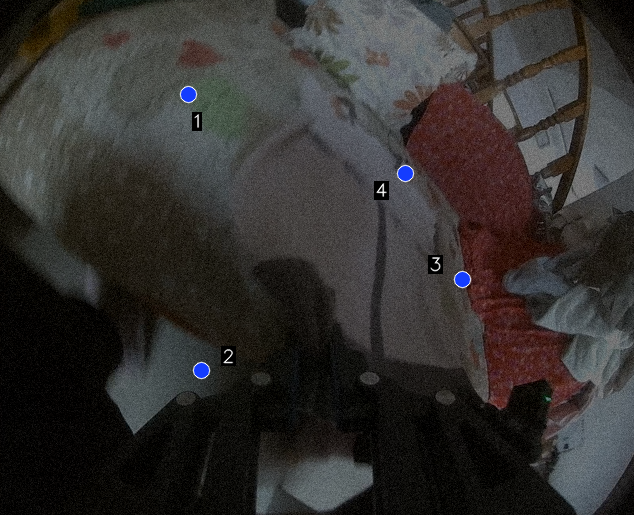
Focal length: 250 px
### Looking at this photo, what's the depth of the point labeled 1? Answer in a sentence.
That's 17.5 centimetres.

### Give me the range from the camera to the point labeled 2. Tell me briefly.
Around 12.2 centimetres.

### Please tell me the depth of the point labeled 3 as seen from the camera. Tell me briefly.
Roughly 67.4 centimetres from the viewpoint.

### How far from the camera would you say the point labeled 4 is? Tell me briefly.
Depth: 52.1 centimetres.

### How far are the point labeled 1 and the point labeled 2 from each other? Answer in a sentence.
The distance is about 23.9 centimetres.

